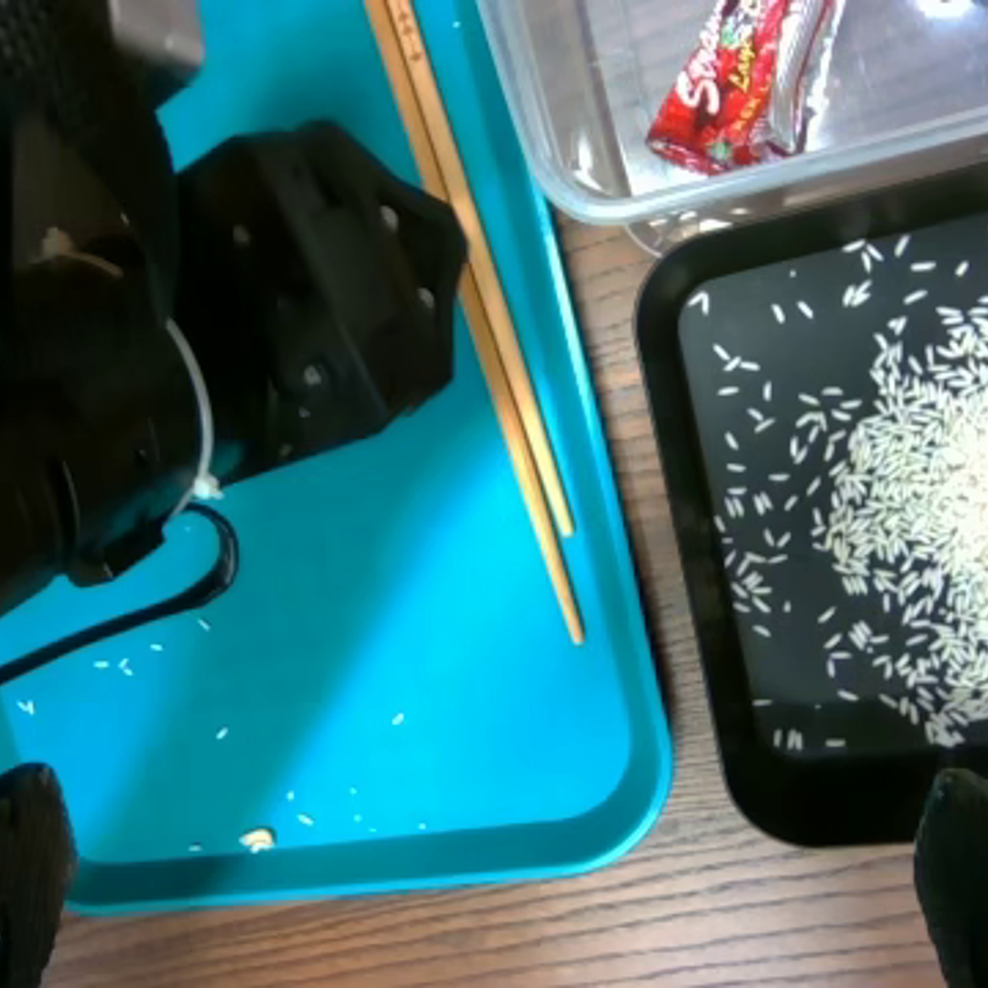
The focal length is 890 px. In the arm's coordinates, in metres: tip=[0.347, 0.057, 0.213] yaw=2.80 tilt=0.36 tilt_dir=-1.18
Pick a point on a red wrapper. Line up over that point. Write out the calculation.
Red wrapper: pixel (720, 133)
Spot straight below the gripper: (645, 493)
Offset right in the picture ≈ 0.019 m
Offset up in the picture ≈ 0.112 m
Picture right, in the arm's axes = (cos(yaw), sin(yaw)) = (cos(2.80), sin(2.80)) = (-0.942, 0.335)
Picture up, in the arm's axes = (-sin(yaw), cos(yaw)) = (-0.335, -0.942)
Move = offset right · picture right + offset up · picture up = 0.019 · (-0.942, 0.335) + 0.112 · (-0.335, -0.942) = (-0.055, -0.099) m
Target = tip + move = (0.347, 0.057) + (-0.055, -0.099) = (0.292, -0.042) m
Distance to move = √((-0.055)² + (-0.099)²) = 0.113 m
Lined up to begin with (within 0.02 m)? 0.113 ≥ 0.02, so no
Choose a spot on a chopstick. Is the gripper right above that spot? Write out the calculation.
Chopstick: pixel (536, 492)
Spot straight below the gripper: (645, 493)
Offset right in the picture ≈ -0.037 m
Offset up in the picture ≈ 0.000 m
Picture right, in the arm's axes = (cos(yaw), sin(yaw)) = (cos(2.80), sin(2.80)) = (-0.942, 0.335)
Picture up, in the arm's axes = (-sin(yaw), cos(yaw)) = (-0.335, -0.942)
Move = offset right · picture right + offset up · picture up = -0.037 · (-0.942, 0.335) + 0.000 · (-0.335, -0.942) = (0.035, -0.012) m
Target = tip + move = (0.347, 0.057) + (0.035, -0.012) = (0.382, 0.045) m
Distance to move = √(0.035² + (-0.012)²) = 0.037 m
Lined up (within 0.02 m)? 0.037 ≥ 0.02, so no
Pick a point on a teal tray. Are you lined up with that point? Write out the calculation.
Teal tray: pixel (382, 717)
Spot straight below the gripper: (645, 493)
Offset right in the picture ≈ -0.097 m
Offset up in the picture ≈ -0.092 m
Picture right, in the arm's axes = (cos(yaw), sin(yaw)) = (cos(2.80), sin(2.80)) = (-0.942, 0.335)
Picture up, in the arm's axes = (-sin(yaw), cos(yaw)) = (-0.335, -0.942)
Move = offset right · picture right + offset up · picture up = -0.097 · (-0.942, 0.335) + (-0.092) · (-0.335, -0.942) = (0.122, 0.054) m
Target = tip + move = (0.347, 0.057) + (0.122, 0.054) = (0.469, 0.111) m
Distance to move = √(0.122² + 0.054²) = 0.133 m
Lined up (within 0.02 m)? 0.133 ≥ 0.02, so no
